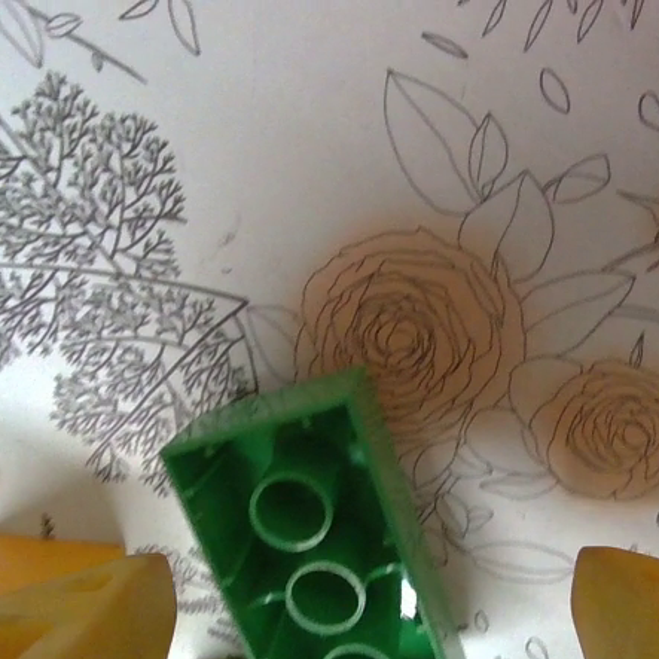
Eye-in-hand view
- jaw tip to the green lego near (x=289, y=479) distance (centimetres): 2
